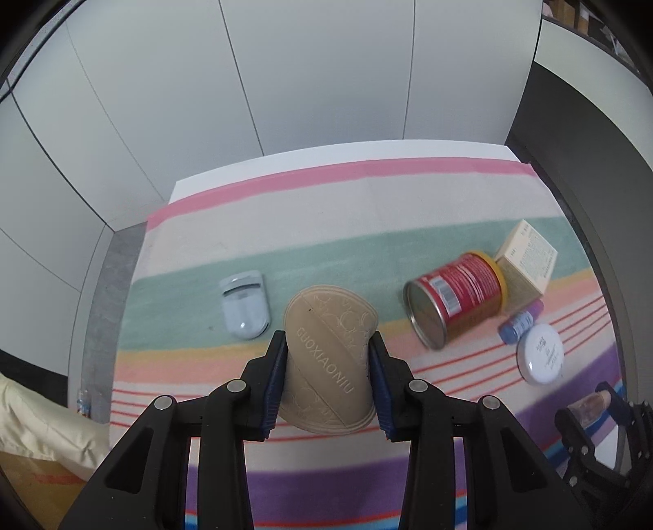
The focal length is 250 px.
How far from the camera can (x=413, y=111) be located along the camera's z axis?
617mm

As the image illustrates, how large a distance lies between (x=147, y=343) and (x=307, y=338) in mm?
197

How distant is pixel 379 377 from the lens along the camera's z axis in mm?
85

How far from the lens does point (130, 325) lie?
0.208 metres

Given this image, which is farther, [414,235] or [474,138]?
[474,138]

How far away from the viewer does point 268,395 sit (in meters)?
0.075

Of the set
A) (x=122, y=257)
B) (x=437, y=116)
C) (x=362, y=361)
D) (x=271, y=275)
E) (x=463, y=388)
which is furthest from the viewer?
(x=122, y=257)

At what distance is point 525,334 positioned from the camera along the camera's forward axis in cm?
16.3

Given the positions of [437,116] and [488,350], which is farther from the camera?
[437,116]

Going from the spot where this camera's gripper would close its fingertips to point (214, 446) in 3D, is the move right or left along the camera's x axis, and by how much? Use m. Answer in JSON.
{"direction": "left", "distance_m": 0.028}

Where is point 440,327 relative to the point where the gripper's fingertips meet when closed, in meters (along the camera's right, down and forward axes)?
(0.073, -0.002, 0.013)

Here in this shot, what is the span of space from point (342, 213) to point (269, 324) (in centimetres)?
12.9

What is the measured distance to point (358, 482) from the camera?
0.138 m

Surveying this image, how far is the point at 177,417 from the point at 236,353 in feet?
0.439

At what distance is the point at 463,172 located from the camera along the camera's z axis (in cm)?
26.9

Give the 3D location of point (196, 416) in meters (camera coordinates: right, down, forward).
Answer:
(-0.042, 0.045, 0.064)

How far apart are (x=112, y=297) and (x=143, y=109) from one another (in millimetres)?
736

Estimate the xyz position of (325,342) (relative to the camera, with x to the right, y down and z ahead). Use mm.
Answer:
(0, 28, 105)

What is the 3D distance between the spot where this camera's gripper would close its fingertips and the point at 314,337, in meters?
0.026

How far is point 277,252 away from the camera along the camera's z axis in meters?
0.232

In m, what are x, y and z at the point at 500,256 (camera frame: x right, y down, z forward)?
(0.123, -0.014, 0.145)

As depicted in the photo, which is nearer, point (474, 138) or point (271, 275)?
point (271, 275)

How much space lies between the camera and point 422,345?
0.599ft

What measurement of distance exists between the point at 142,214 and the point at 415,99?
1.158 m

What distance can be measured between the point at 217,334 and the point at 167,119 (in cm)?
74.2

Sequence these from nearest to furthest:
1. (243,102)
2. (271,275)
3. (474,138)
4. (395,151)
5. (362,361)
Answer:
(362,361) → (271,275) → (395,151) → (243,102) → (474,138)

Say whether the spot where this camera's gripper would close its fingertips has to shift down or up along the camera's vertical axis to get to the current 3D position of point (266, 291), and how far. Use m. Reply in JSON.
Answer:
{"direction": "up", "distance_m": 0.022}
